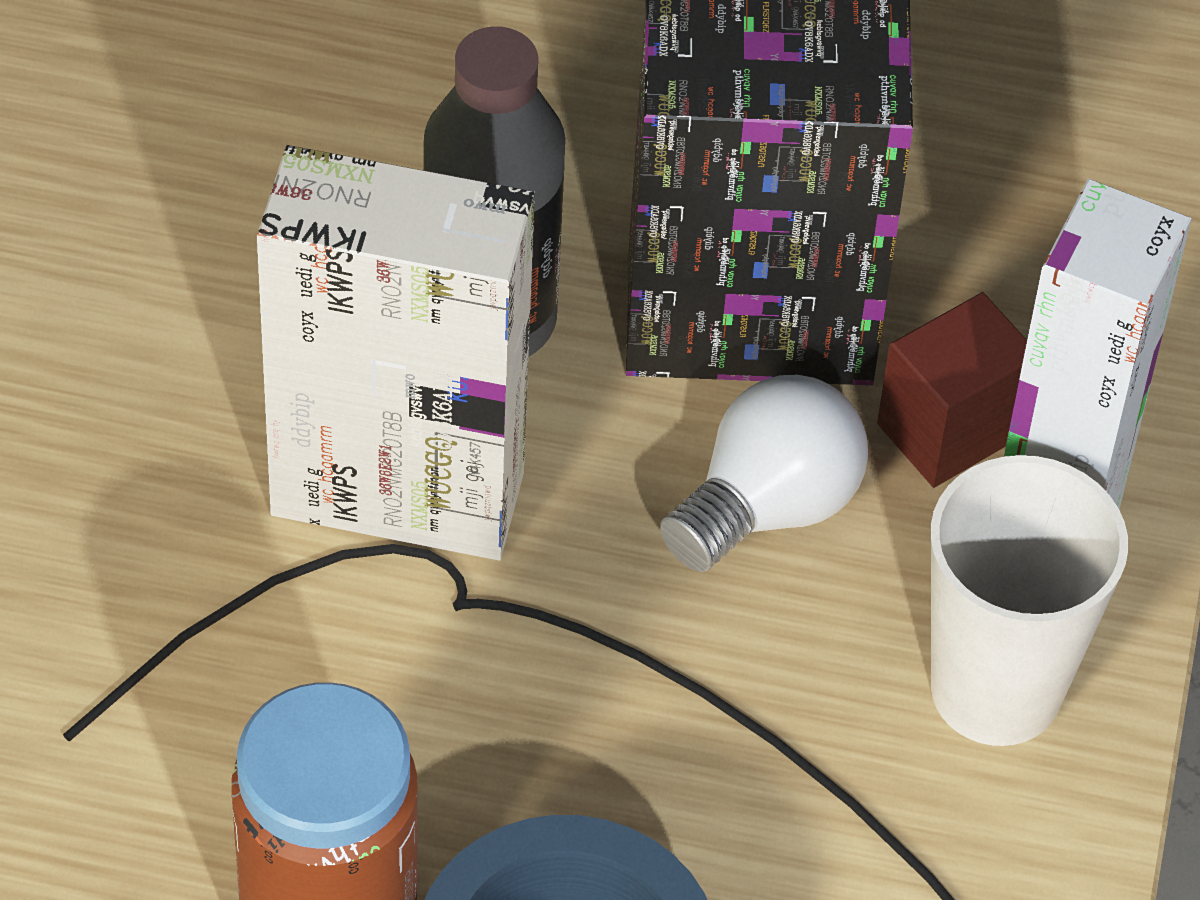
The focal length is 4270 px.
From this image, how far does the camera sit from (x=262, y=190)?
1.690m

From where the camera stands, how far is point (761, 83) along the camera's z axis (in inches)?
59.98

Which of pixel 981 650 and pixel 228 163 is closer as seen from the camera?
pixel 981 650

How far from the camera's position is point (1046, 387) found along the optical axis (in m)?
1.494

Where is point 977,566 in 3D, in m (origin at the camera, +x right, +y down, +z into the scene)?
(0.137, 0.042, 1.546)

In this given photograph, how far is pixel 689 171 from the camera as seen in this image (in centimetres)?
153.9

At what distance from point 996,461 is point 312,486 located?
25.7 centimetres

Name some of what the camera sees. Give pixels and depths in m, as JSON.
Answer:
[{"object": "block", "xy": [952, 389], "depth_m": 1.581}, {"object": "bulb", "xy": [771, 468], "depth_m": 1.567}]

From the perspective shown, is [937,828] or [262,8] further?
[262,8]

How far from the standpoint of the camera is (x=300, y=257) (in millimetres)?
1464

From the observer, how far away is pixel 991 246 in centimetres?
168.7

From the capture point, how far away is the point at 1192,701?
8.235 ft

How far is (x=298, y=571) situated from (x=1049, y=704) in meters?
0.282

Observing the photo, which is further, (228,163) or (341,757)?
(228,163)

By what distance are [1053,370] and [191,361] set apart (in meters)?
0.352

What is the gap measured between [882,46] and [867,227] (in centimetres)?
7.0

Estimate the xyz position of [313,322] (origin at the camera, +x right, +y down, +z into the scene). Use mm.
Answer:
(-100, -45, 1494)

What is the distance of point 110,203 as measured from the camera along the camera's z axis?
168.3 cm
